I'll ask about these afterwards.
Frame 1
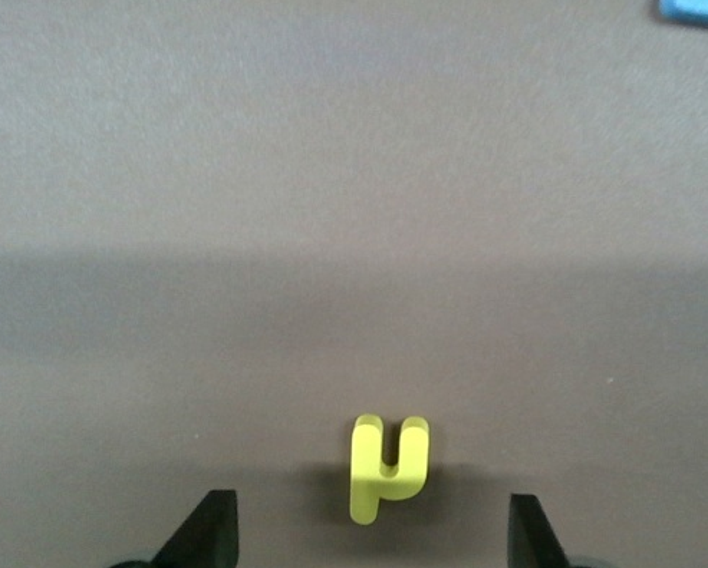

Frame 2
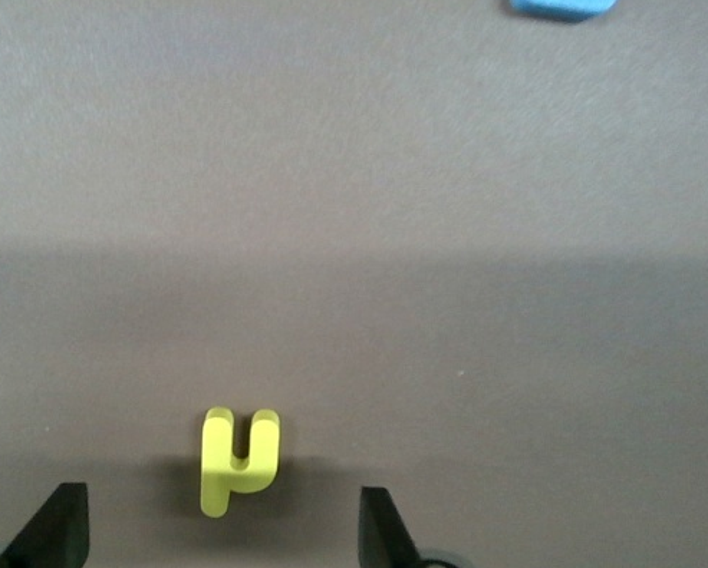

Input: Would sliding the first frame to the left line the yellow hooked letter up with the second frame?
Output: yes
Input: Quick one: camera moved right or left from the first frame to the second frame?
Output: right
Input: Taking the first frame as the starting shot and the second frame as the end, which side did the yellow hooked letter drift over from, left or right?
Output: right
